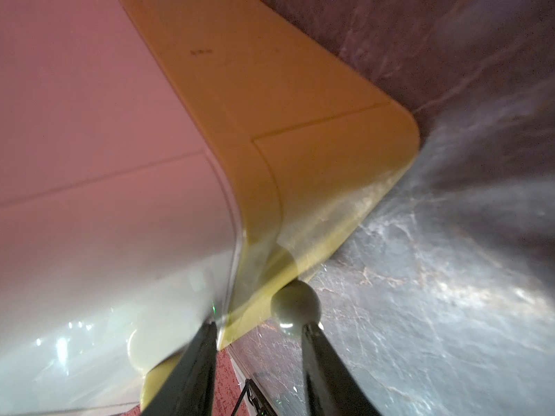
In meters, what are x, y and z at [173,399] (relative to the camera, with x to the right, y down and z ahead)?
(-0.027, 0.046, 0.059)

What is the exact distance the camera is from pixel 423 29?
0.256 ft

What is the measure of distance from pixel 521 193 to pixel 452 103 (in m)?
0.031

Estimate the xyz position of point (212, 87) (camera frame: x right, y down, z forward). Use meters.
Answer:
(-0.019, -0.033, 0.067)

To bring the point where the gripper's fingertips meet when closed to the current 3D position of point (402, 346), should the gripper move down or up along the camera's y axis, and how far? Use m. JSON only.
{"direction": "down", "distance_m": 0.019}

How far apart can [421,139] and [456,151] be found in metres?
0.011

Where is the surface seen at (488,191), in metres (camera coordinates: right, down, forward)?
(0.065, -0.005, 0.080)

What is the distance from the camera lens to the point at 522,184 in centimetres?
7.3

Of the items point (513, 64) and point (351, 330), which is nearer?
point (513, 64)

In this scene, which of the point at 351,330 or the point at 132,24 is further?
the point at 351,330

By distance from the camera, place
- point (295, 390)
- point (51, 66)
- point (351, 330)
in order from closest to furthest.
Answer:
point (51, 66), point (351, 330), point (295, 390)

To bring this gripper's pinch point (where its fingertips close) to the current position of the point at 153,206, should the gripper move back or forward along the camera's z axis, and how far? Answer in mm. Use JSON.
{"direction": "back", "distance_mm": 52}

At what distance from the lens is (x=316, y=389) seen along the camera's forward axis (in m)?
0.075

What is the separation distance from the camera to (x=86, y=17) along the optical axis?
7.2 centimetres

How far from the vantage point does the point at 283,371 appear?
0.314m

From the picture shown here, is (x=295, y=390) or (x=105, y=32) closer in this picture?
(x=105, y=32)

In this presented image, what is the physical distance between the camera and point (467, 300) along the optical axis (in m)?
0.096

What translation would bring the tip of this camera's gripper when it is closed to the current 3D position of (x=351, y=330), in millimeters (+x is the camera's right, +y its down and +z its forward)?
(57, 27, 66)

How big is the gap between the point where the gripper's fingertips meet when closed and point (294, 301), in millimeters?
35

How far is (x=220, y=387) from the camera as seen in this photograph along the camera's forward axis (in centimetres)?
70.6

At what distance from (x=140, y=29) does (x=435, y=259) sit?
0.136 metres

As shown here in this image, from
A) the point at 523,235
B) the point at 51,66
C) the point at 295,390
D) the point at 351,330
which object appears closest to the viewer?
the point at 51,66

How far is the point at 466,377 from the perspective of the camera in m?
0.107

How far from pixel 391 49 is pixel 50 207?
0.108 metres

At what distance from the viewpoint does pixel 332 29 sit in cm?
10.2

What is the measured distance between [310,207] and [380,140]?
0.108ft

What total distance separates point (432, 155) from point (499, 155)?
0.68 inches
